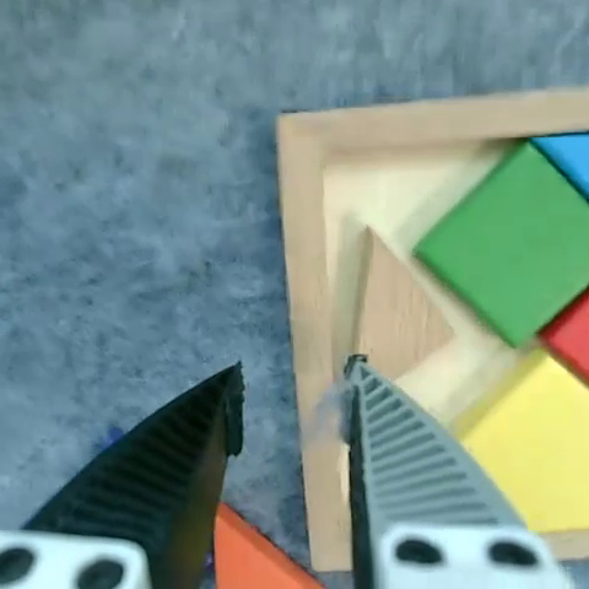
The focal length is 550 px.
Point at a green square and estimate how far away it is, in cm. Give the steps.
Position in the image: (522, 239)
Endpoints: (467, 298), (578, 192)
Span in the image = sqrt((578 - 467)^2 + (298 - 192)^2) = 153 px
Real span ≈ 3.4 cm
Depth = focal length * real span / span in the image = 550 * 3.4 / 153 = 12.2 cm
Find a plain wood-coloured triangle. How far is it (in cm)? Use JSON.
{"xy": [396, 320], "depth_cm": 14.3}
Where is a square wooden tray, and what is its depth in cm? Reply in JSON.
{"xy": [301, 247], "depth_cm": 13.6}
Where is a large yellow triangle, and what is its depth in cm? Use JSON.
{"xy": [550, 459], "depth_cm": 14.0}
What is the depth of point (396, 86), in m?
0.136
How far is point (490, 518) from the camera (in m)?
0.081
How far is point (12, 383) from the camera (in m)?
0.153
